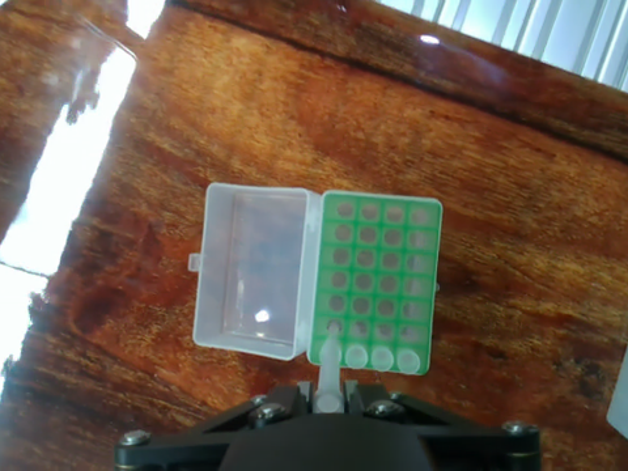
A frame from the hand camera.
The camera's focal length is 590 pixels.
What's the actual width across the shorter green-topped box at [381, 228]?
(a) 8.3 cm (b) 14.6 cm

a

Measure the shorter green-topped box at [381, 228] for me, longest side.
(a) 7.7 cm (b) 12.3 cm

b

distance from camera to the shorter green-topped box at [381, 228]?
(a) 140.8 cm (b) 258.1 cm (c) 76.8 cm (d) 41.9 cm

d

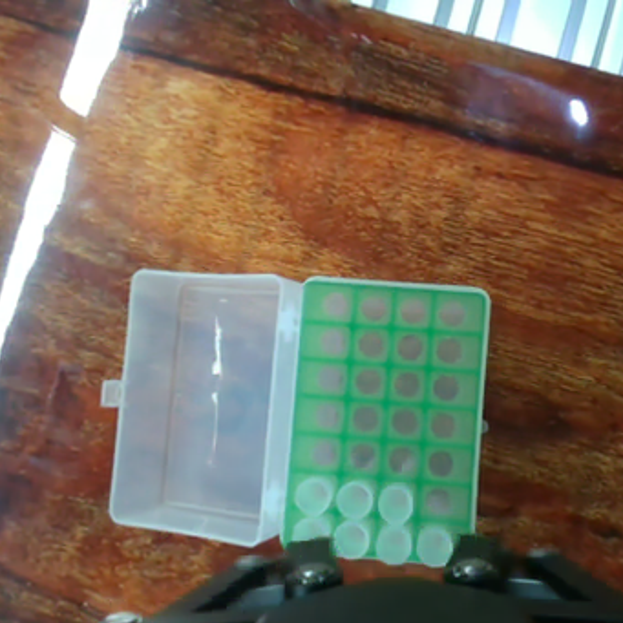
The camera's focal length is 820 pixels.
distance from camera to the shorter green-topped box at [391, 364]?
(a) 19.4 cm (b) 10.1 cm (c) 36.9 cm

c

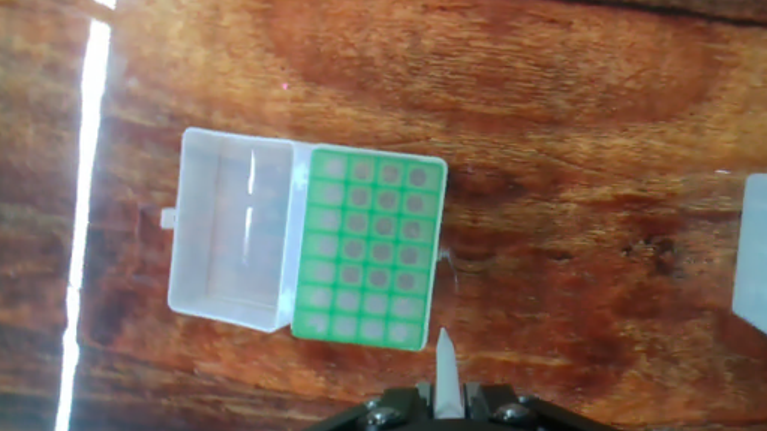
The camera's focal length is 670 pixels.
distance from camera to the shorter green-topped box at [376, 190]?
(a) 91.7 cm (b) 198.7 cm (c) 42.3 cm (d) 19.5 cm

c

